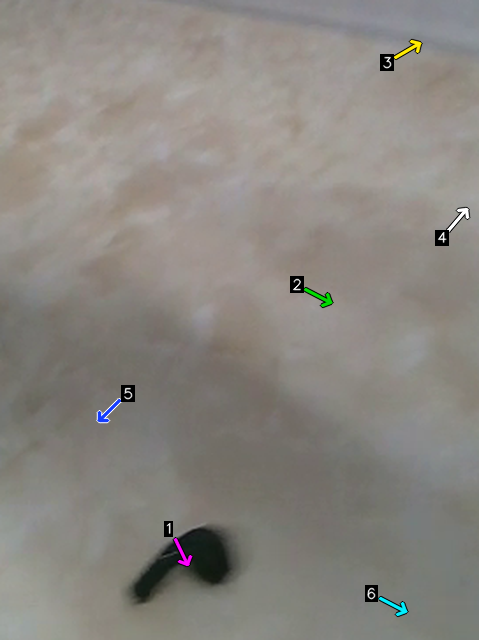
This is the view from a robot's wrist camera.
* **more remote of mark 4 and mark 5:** Mark 4
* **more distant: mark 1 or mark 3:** Mark 3
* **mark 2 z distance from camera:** 28.9 centimeters
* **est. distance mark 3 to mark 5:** 33.6 centimeters
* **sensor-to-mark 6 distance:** 20.1 centimeters
